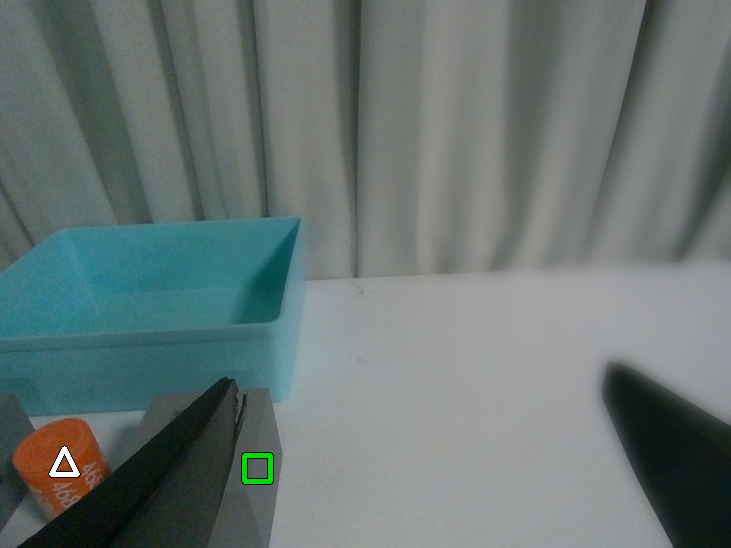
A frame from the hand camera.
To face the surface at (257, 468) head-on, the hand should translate 3.2 in left and 7.5 in down.
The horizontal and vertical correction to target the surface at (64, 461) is 8.3 in left and 7.4 in down.
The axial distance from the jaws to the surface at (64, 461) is 4.9 in.
